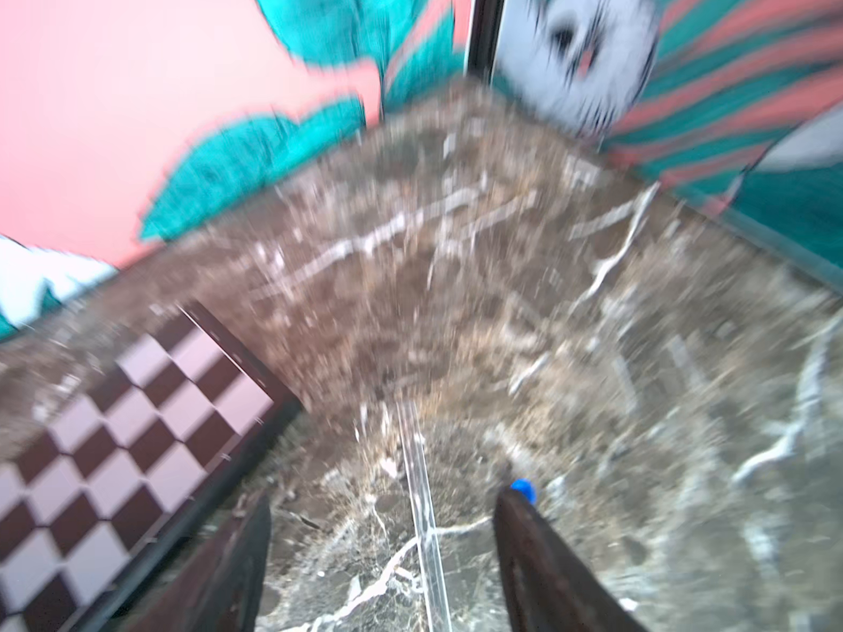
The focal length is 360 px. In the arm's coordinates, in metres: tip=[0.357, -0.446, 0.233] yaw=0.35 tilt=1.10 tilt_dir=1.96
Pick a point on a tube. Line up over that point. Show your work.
Tube: pixel (421, 519)
Going straight down, the gripper lands at: (396, 552)
Offset right in the picture ≈ 0.019 m
Offset up in the picture ≈ 0.019 m
Picture right, in the arm's axes = (cos(yaw), sin(yaw)) = (cos(0.35), sin(0.35)) = (0.939, 0.343)
Picture up, in the arm's axes = (-sin(yaw), cos(yaw)) = (-0.343, 0.939)
Move = offset right × picture right + offset up × picture up = 0.019 × (0.939, 0.343) + 0.019 × (-0.343, 0.939) = (0.011, 0.024) m
Target = tip + move = (0.357, -0.446) + (0.011, 0.024) = (0.368, -0.422) m
Distance to move = √(0.011² + 0.024²) = 0.026 m
Lined up before moving (within 0.02 m)? 0.026 ≥ 0.02, so no
